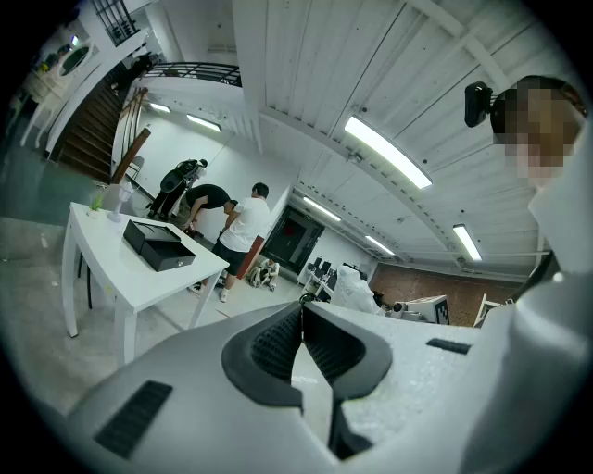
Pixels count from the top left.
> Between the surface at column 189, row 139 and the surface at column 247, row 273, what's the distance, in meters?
3.76 metres
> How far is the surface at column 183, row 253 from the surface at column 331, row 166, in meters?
2.73 metres
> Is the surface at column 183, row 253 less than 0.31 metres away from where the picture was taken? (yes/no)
no
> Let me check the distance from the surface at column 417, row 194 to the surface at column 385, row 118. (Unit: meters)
1.39 metres
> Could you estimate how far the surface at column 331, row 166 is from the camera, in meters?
2.55 metres
